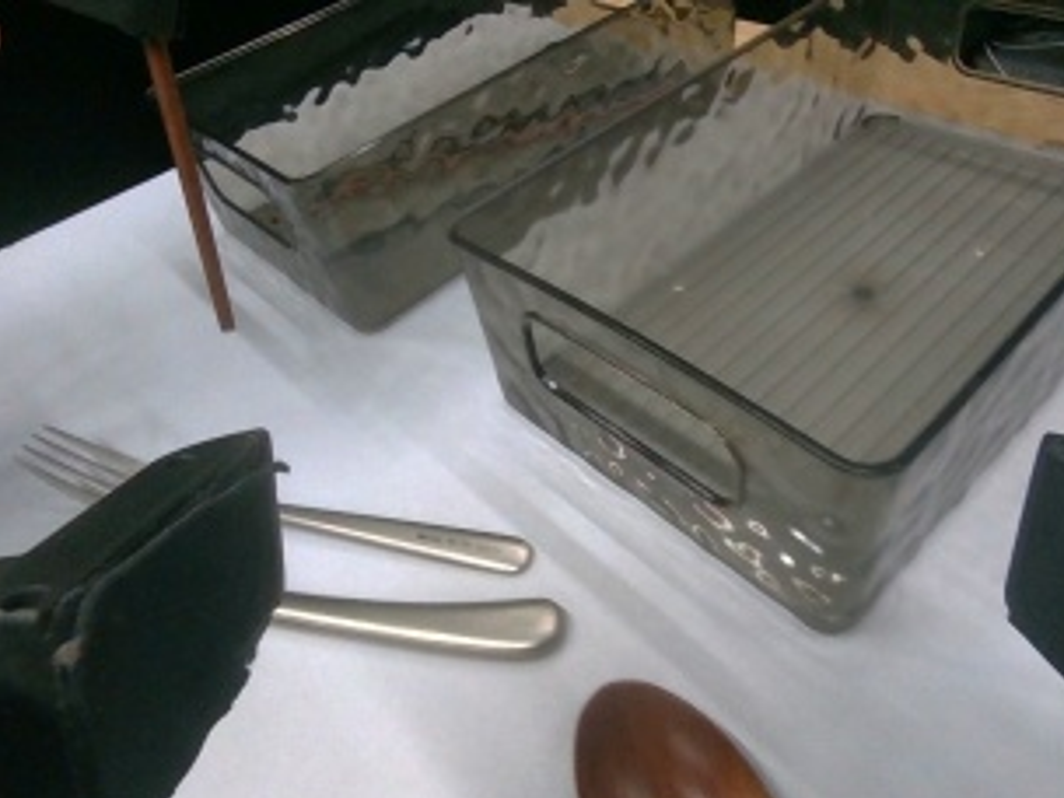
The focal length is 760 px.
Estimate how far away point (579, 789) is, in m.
0.179
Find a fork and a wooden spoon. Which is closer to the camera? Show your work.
Fork: pixel (85, 467), depth ≈ 29.8 cm
Wooden spoon: pixel (666, 778), depth ≈ 17.2 cm
Comparison: 17.2 < 29.8
Closer to the camera: wooden spoon
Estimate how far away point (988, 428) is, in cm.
20.2
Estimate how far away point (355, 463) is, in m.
0.279
